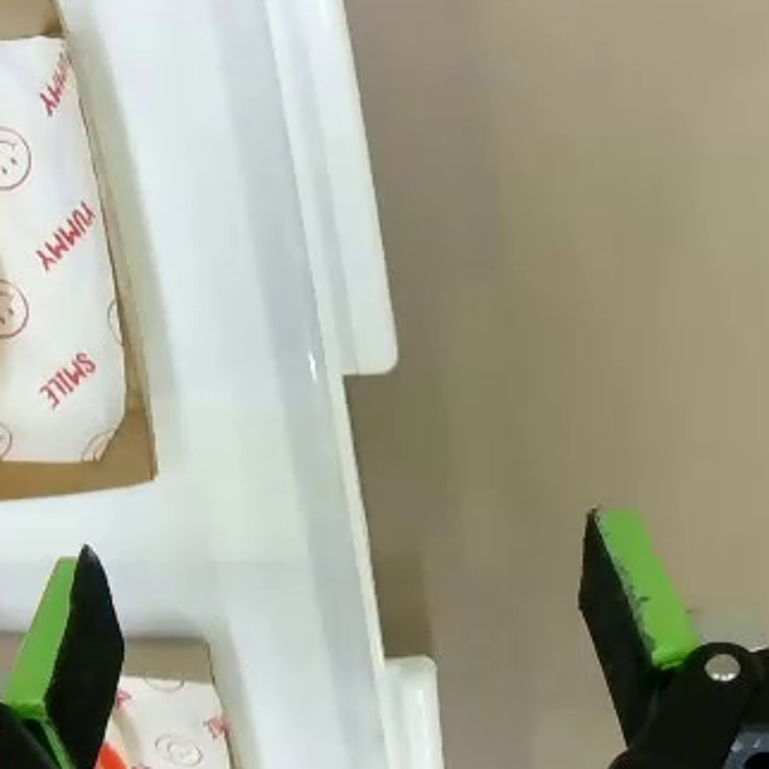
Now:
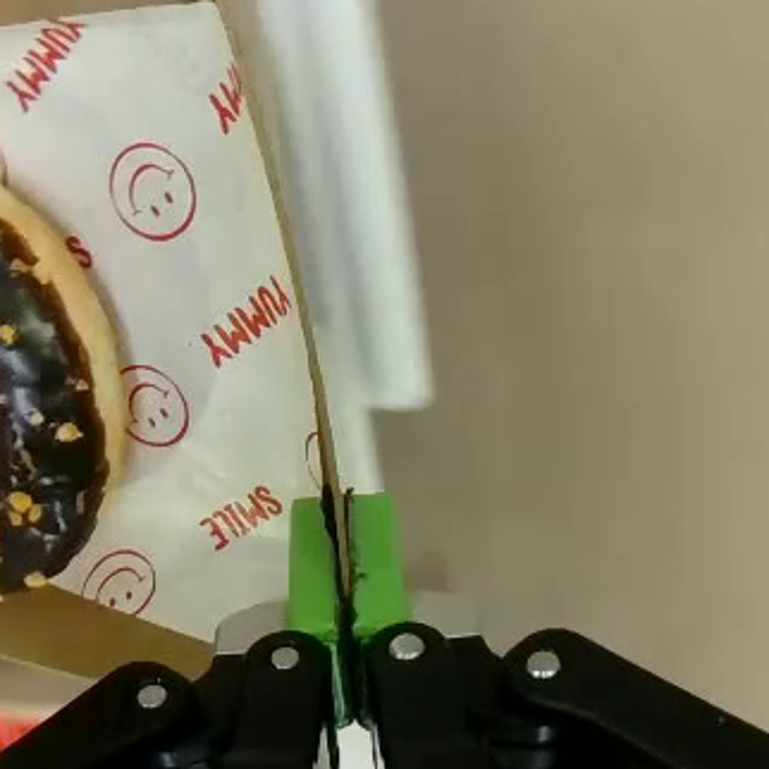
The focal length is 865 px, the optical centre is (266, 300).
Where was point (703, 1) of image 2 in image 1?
[646, 29]
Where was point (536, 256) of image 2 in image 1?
[498, 252]
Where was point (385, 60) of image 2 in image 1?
[368, 72]
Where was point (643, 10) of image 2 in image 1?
[592, 36]
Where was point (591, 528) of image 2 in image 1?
[552, 522]
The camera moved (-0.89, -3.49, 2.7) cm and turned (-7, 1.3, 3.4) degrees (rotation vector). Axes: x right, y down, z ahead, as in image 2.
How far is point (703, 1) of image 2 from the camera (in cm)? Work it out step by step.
Match in image 1: (646, 29)
Lens distortion: too large to triangulate
Estimated depth: about 17.6 cm
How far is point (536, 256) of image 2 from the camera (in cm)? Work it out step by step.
Match in image 1: (498, 252)
Lens distortion: too large to triangulate
Estimated depth: about 20.6 cm
